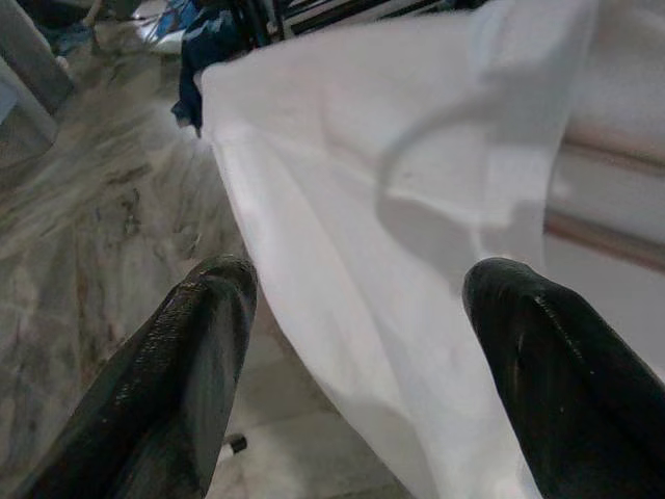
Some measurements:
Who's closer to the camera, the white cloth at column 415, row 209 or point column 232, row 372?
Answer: That would be point column 232, row 372.
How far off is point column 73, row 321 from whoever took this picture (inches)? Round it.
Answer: Roughly 43 inches.
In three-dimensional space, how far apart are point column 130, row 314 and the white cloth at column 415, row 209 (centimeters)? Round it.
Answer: It comes to 103 centimeters.
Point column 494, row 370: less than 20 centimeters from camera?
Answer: yes
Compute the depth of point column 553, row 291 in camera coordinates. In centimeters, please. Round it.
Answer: Depth: 7 centimeters.
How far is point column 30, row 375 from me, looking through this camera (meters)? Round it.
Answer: I'd estimate 1.03 meters.
